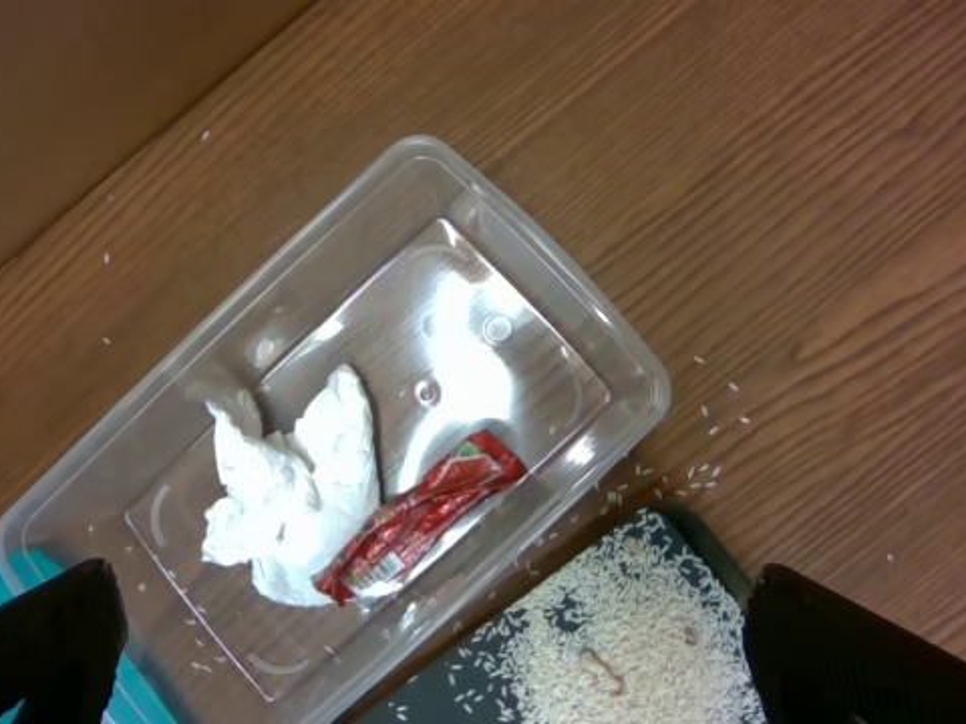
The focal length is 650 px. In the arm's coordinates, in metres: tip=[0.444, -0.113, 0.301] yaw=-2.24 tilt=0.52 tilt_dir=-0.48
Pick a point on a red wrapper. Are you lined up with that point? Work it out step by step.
Red wrapper: pixel (479, 469)
Spot straight below the gripper: (487, 458)
Error right in the picture: about -0.004 m
Error up in the picture: about -0.007 m
Picture right, in the arm's axes = (cos(yaw), sin(yaw)) = (cos(-2.24), sin(-2.24)) = (-0.620, -0.784)
Picture up, in the arm's axes = (-sin(yaw), cos(yaw)) = (0.784, -0.620)
Move = error right * picture right + error up * picture up = -0.004 * (-0.620, -0.784) + (-0.007) * (0.784, -0.620) = (-0.003, 0.007) m
New position = tip + move = (0.444, -0.113) + (-0.003, 0.007) = (0.441, -0.106) m
Distance to move = sqrt((-0.003)^2 + 0.007^2) = 0.008 m
Lined up (within 0.02 m)? 0.008 < 0.02, so yes
